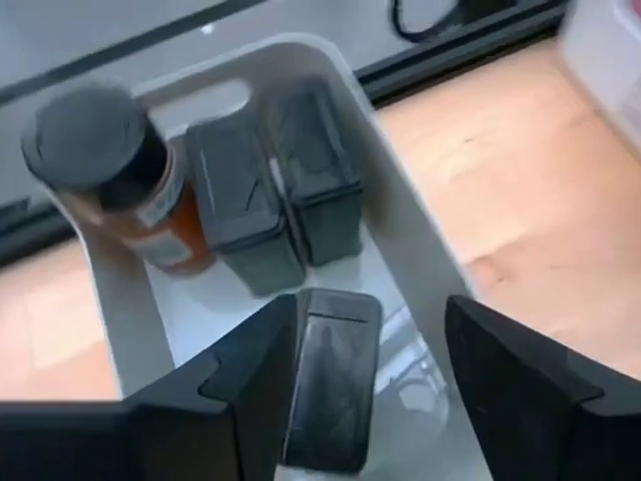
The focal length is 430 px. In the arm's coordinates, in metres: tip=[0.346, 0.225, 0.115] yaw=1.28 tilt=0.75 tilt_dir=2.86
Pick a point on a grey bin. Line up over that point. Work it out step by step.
Grey bin: pixel (418, 254)
Where the gripper would land: (362, 344)
Offset right in the picture ≈ 0.027 m
Offset up in the picture ≈ 0.043 m
Picture right, in the arm's axes = (cos(yaw), sin(yaw)) = (cos(1.28), sin(1.28)) = (0.287, 0.958)
Picture up, in the arm's axes = (-sin(yaw), cos(yaw)) = (-0.958, 0.287)
Move = offset right * picture right + offset up * picture up = 0.027 * (0.287, 0.958) + 0.043 * (-0.958, 0.287) = (-0.033, 0.038) m
Target = tip + move = (0.346, 0.225) + (-0.033, 0.038) = (0.313, 0.263) m
Distance to move = sqrt((-0.033)^2 + 0.038^2) = 0.050 m
Lined up already (within 0.02 m)? 0.050 >= 0.02, so no
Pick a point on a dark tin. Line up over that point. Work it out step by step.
Dark tin: pixel (333, 374)
Where the gripper would land: (362, 344)
Offset right in the picture ≈ -0.009 m
Offset up in the picture ≈ -0.010 m
Picture right, in the arm's axes = (cos(yaw), sin(yaw)) = (cos(1.28), sin(1.28)) = (0.287, 0.958)
Picture up, in the arm's axes = (-sin(yaw), cos(yaw)) = (-0.958, 0.287)
Move = offset right * picture right + offset up * picture up = -0.009 * (0.287, 0.958) + (-0.010) * (-0.958, 0.287) = (0.007, -0.011) m
Target = tip + move = (0.346, 0.225) + (0.007, -0.011) = (0.353, 0.214) m
Distance to move = sqrt(0.007^2 + (-0.011)^2) = 0.013 m
Lined up already (within 0.02 m)? 0.013 < 0.02, so yes
